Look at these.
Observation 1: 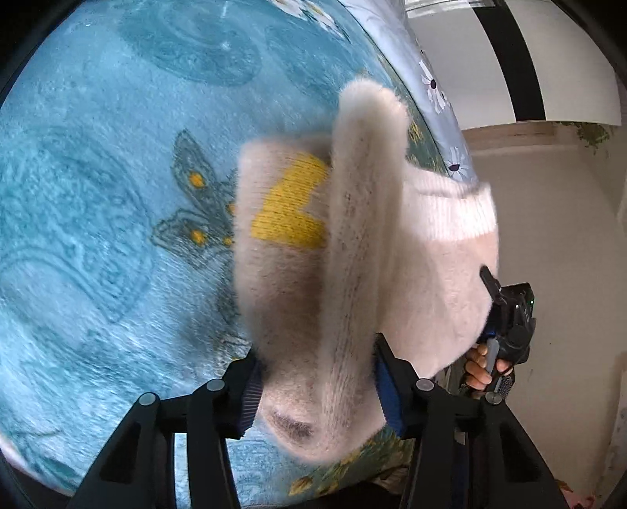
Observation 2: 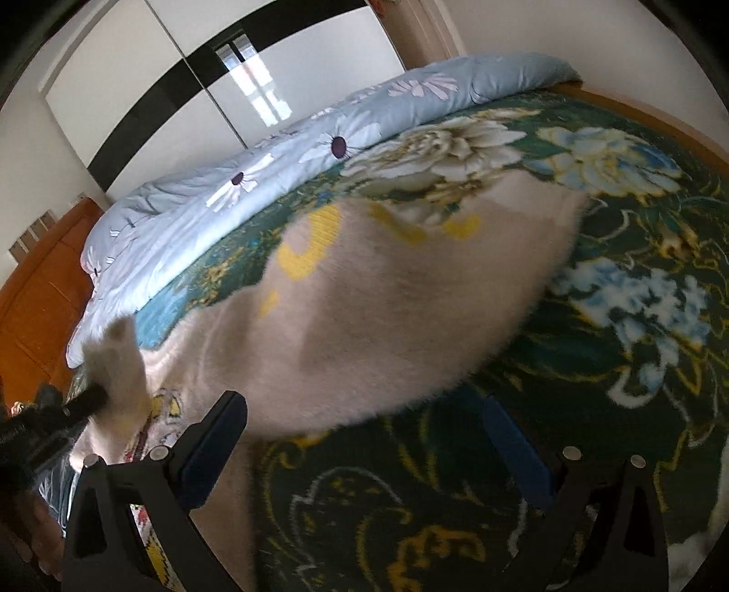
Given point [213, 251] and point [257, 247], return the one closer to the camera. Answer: That would be point [257, 247].
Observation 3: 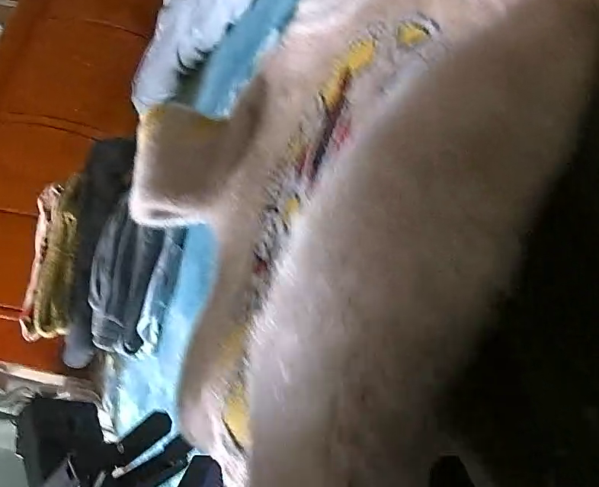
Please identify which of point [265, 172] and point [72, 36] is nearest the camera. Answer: Looks like point [265, 172].
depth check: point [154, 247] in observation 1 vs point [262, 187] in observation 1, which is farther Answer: That's point [262, 187] in observation 1.
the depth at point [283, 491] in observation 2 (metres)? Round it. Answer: It's roughly 0.13 meters from the lens.
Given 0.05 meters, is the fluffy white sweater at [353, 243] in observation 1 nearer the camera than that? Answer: No
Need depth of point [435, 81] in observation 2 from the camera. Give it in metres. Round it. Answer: I'd say 0.37 meters.
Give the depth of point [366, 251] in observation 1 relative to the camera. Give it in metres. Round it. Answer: It's 0.11 meters away.
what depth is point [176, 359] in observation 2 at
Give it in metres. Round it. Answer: Its depth is about 0.24 meters.
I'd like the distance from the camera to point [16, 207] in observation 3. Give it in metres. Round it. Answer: That's 1.12 meters.
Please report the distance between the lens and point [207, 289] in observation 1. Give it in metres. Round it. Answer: It's about 0.10 meters away.
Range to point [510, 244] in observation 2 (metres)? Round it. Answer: Around 0.15 meters.
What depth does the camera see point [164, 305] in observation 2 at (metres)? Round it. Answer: The depth is 0.43 meters.
